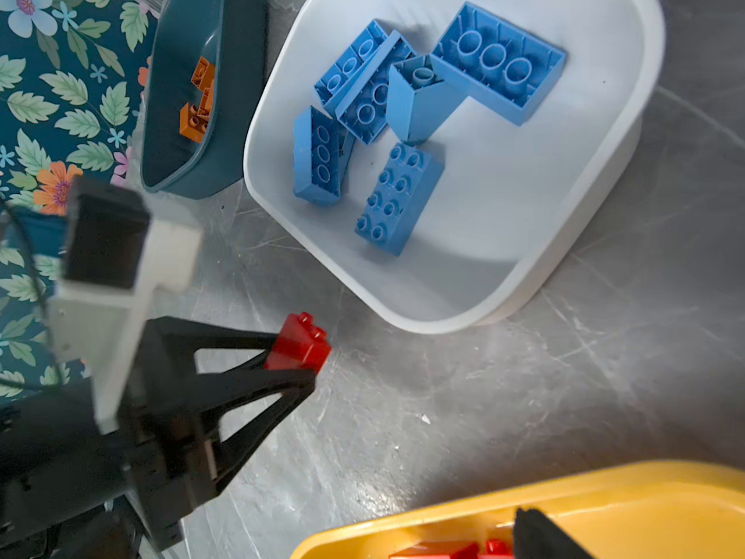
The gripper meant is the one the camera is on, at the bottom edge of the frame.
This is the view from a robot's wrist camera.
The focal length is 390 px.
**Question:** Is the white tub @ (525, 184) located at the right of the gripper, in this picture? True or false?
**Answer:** True

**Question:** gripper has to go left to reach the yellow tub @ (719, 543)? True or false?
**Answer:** False

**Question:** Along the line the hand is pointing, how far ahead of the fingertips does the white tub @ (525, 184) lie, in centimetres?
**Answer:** 16.8

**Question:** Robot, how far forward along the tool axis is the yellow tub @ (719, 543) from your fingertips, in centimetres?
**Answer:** 3.4

